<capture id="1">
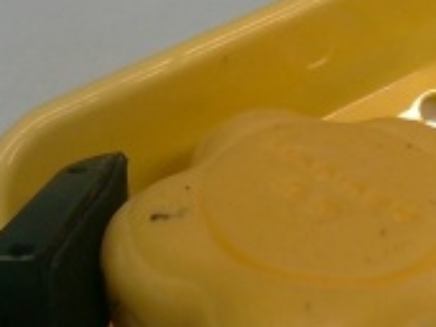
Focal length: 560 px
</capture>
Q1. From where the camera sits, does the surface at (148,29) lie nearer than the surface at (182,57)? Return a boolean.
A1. false

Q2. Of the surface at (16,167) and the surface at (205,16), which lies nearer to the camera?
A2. When the surface at (16,167) and the surface at (205,16) are compared by distance to the camera, the closer is the surface at (16,167).

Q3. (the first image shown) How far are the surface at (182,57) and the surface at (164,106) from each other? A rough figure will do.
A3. The actual distance between the surface at (182,57) and the surface at (164,106) is close to 1 centimeter.

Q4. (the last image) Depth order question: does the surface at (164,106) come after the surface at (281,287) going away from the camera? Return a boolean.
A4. true

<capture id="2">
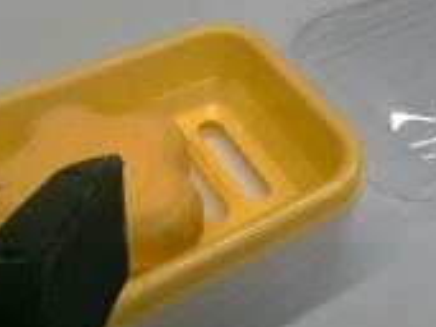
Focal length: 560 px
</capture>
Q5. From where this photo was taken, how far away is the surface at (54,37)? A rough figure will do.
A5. Measured from the camera, the surface at (54,37) is 26 centimeters away.

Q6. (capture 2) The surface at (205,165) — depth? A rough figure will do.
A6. From where the picture was taken, the surface at (205,165) is about 21 centimeters away.

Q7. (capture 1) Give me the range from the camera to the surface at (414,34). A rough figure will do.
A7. The distance between the lens and the surface at (414,34) is 13 centimeters.

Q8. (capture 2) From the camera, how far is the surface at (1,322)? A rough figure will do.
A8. The surface at (1,322) has a depth from the camera of 7 centimeters.

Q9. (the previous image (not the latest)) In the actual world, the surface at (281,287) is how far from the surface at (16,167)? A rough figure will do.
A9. The Euclidean distance from the surface at (281,287) to the surface at (16,167) measures 6 centimeters.

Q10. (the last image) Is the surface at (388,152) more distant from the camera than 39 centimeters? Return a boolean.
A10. false

